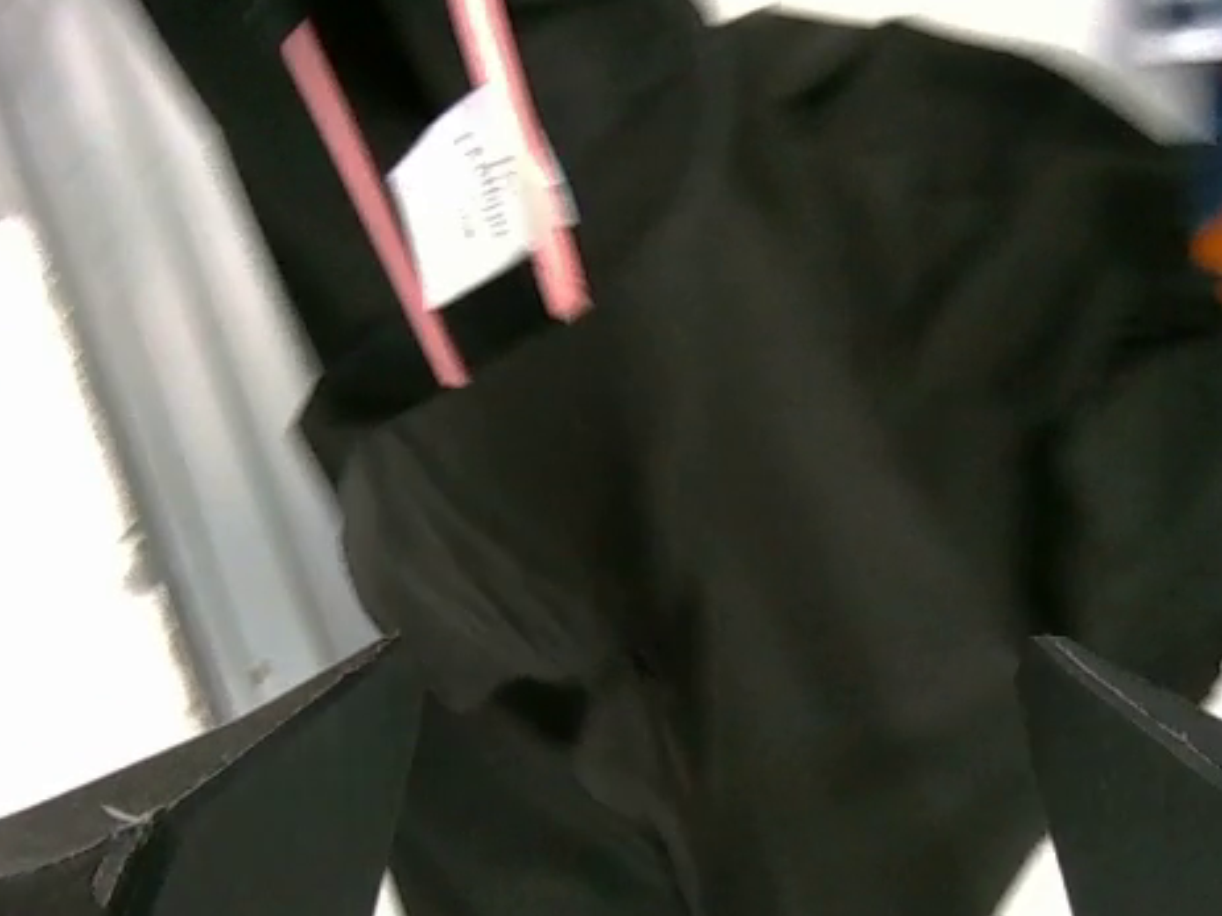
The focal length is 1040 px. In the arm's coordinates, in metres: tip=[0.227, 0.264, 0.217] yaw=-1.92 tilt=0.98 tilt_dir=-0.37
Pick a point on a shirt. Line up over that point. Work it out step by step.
Shirt: at (877, 386)
Spot straight below the gripper: (700, 657)
Error right in the picture ≈ 0.062 m
Error up in the picture ≈ 0.091 m
Picture right, in the arm's axes = (cos(yaw), sin(yaw)) = (cos(-1.92), sin(-1.92)) = (-0.342, -0.940)
Picture up, in the arm's axes = (-sin(yaw), cos(yaw)) = (0.940, -0.342)
Move = error right × picture right + error up × picture up = 0.062 × (-0.342, -0.940) + 0.091 × (0.940, -0.342) = (0.064, -0.089) m
Target = tip + move = (0.227, 0.264) + (0.064, -0.089) = (0.291, 0.175) m
Distance to move = √(0.064² + (-0.089)²) = 0.110 m
Lined up before the move (within 0.02 m)? 0.110 ≥ 0.02, so no
